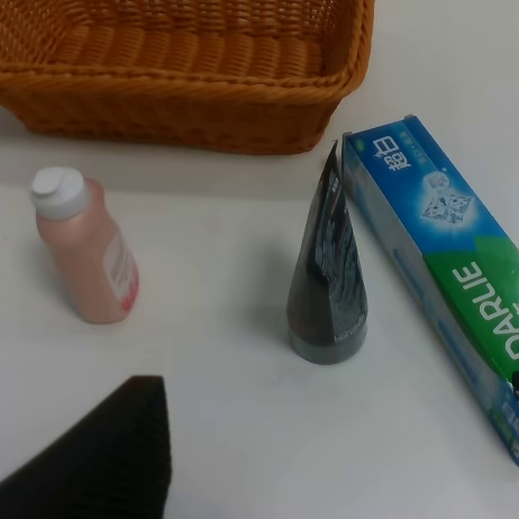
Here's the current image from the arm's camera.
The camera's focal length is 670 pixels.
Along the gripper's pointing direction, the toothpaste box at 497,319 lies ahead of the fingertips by 9 inches.
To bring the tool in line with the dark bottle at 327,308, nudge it left.
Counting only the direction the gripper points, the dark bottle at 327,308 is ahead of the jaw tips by 8 inches.
